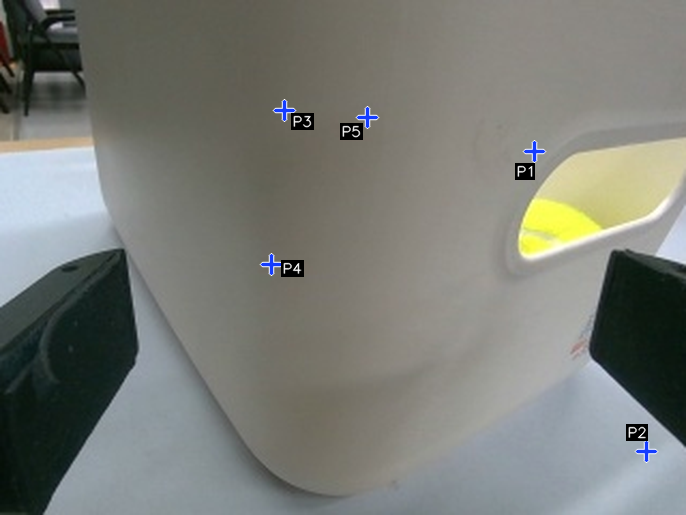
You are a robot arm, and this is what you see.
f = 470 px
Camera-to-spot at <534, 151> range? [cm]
Approx. 11.2 cm
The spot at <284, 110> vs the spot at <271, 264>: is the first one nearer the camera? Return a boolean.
True
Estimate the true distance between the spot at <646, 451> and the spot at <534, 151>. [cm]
Approx. 15.7 cm
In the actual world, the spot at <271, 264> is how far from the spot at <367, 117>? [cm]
Approx. 4.2 cm
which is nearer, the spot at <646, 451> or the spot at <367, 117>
The spot at <367, 117>
